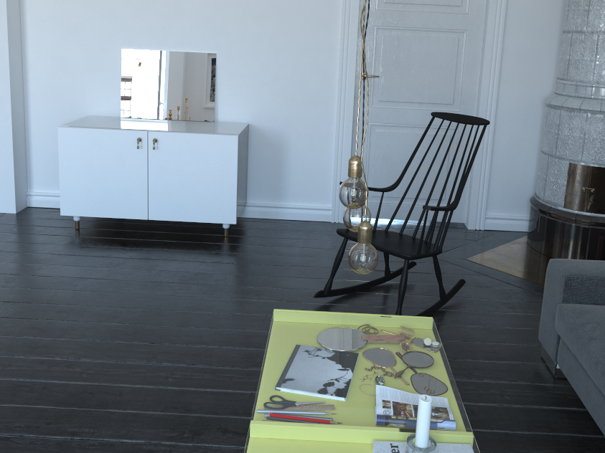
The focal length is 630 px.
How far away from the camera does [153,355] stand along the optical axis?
9.49 feet

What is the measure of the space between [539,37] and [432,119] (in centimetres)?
142

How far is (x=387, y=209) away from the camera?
489 centimetres

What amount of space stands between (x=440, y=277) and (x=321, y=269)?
806mm

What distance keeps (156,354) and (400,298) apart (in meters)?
1.17

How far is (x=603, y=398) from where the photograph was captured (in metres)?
2.31

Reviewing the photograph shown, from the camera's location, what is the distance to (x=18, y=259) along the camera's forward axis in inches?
154

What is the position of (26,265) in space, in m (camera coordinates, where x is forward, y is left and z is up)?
(3.82, 1.62, -0.22)

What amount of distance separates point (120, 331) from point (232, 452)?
3.44 feet

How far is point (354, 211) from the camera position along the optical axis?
1624 mm

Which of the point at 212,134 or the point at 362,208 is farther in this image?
the point at 212,134

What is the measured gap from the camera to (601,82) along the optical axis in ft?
12.7

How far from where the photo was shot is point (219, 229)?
181 inches

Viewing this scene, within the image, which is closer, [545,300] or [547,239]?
[545,300]

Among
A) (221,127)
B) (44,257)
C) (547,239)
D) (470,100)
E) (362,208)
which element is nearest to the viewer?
(362,208)

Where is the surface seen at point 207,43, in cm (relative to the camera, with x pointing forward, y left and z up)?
(452, 69, 134)

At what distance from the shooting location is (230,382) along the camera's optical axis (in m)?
2.71

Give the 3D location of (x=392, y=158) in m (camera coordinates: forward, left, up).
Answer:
(4.77, -0.69, 0.52)

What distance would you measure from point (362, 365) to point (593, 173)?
6998mm

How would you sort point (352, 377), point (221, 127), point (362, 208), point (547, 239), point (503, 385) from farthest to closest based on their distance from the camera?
point (352, 377)
point (221, 127)
point (547, 239)
point (503, 385)
point (362, 208)

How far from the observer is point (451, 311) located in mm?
3433

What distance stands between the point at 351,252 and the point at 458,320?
1.94 metres
